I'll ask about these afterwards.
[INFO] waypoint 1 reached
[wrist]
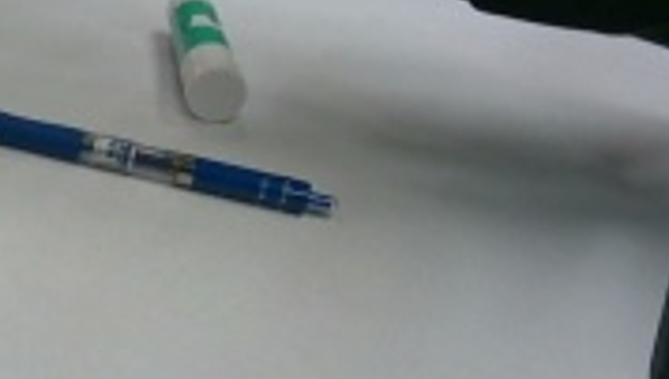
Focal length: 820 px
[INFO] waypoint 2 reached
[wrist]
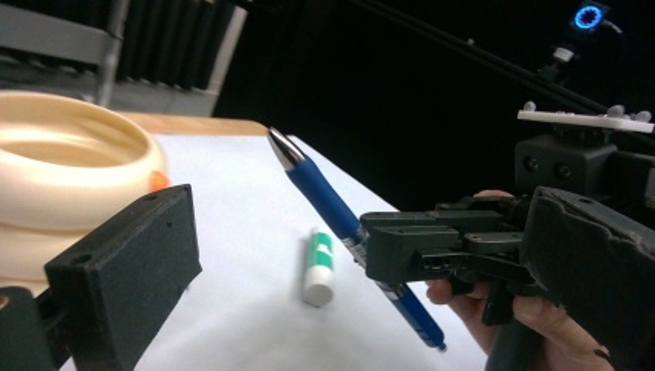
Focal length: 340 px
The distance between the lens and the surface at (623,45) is 35.6 inches.
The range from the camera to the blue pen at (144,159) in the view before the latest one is 11.6 inches.
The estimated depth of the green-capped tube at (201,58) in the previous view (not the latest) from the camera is 13.6 inches.
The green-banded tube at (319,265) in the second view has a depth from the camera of 12.0 inches.
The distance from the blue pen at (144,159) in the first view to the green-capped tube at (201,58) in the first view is 2.7 inches.
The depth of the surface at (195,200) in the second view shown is 13.6 inches.
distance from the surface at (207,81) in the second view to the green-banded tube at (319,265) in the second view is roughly 100.3 inches
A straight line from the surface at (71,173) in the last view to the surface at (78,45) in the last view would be 66.6 inches long.
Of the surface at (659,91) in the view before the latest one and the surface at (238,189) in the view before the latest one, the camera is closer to the surface at (238,189) in the view before the latest one.
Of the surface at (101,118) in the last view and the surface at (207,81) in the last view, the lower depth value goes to the surface at (101,118) in the last view.
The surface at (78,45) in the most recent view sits 55.8 inches from the camera.
